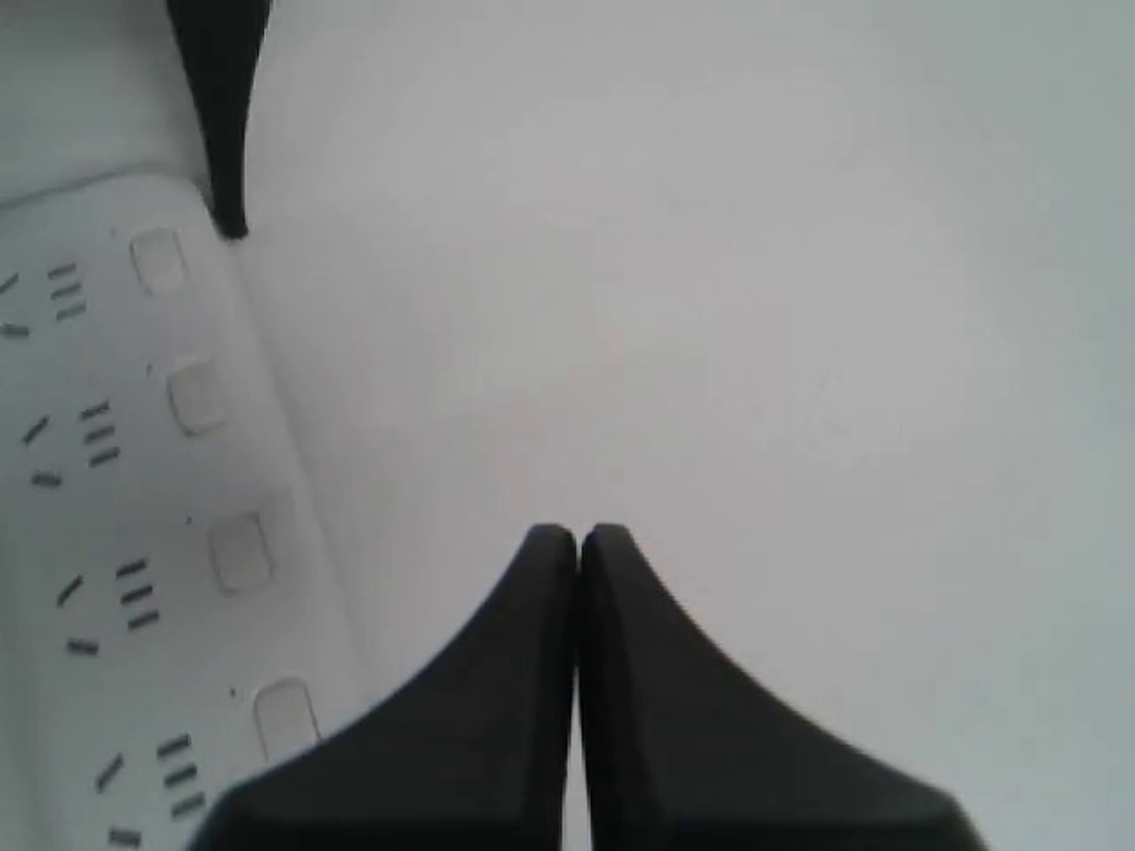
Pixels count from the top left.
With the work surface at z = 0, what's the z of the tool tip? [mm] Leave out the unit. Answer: 128
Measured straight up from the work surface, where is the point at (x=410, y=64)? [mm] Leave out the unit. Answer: 0
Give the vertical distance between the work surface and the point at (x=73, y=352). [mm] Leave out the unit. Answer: 29
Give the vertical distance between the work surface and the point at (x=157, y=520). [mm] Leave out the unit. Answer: 28
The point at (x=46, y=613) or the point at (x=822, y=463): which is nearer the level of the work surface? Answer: point at (x=822, y=463)
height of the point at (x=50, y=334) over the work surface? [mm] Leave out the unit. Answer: 29
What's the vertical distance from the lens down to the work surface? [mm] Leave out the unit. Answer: 252
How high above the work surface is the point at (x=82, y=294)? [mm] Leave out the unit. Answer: 29
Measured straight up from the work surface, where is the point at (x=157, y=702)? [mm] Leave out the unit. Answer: 28
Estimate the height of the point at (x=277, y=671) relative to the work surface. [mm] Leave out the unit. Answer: 26
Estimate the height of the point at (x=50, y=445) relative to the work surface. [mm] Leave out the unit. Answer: 28
